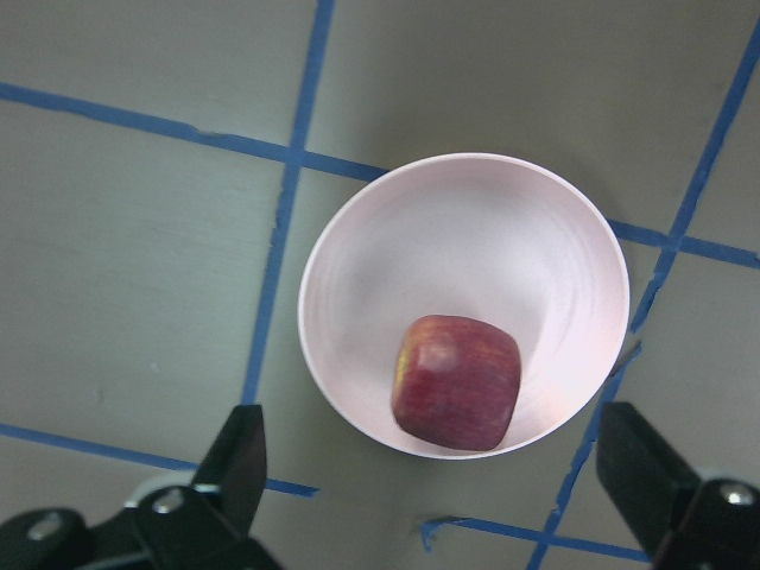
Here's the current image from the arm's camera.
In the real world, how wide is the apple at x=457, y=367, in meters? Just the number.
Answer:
0.068
